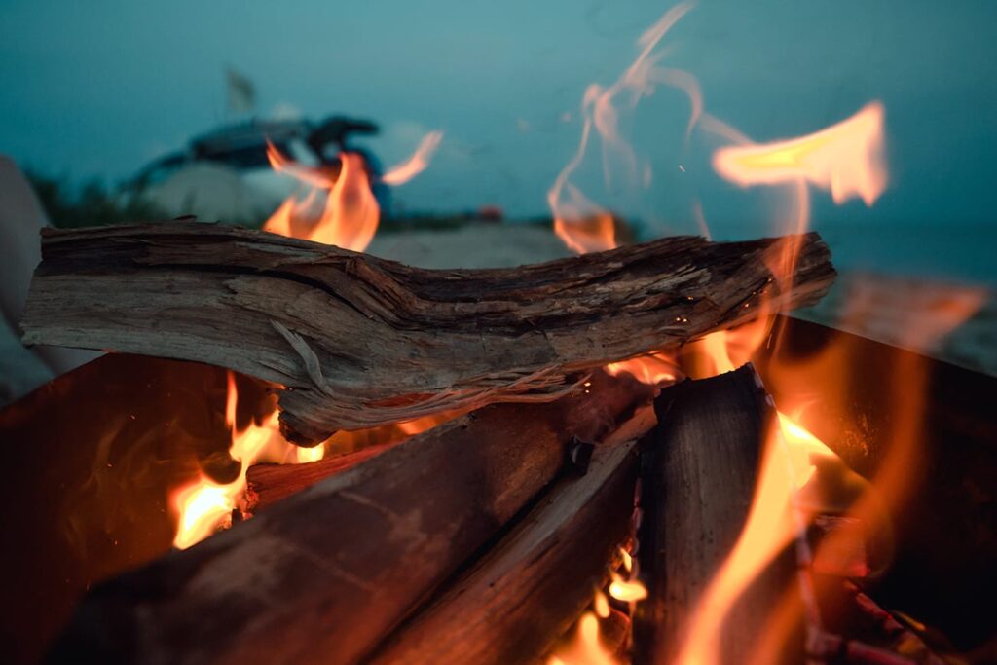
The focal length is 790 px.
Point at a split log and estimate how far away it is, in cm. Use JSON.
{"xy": [392, 313], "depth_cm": 36.7}
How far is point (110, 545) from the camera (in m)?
0.37
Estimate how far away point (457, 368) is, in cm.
36.3
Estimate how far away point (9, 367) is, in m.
0.49
